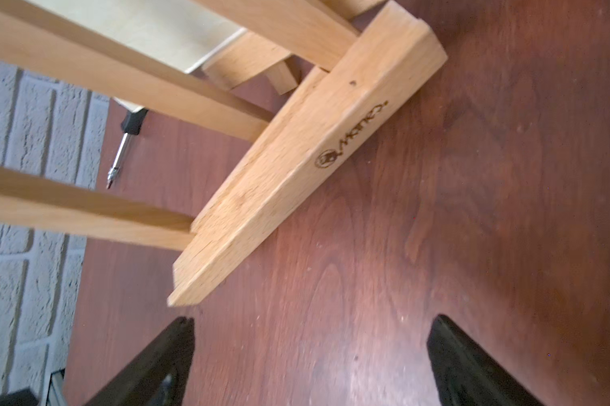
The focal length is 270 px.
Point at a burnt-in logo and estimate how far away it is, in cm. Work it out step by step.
Location: (326, 158)
Opposite edges: (317, 167), (381, 110)
Span in the image = sqrt((381 - 317)^2 + (167 - 110)^2) = 86 px
True span ≈ 3.5 cm
Depth = focal length * true span / span in the image = 270 * 3.5 / 86 = 11.0 cm
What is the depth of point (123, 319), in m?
0.33
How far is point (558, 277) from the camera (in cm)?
10.0
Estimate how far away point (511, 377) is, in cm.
6.5
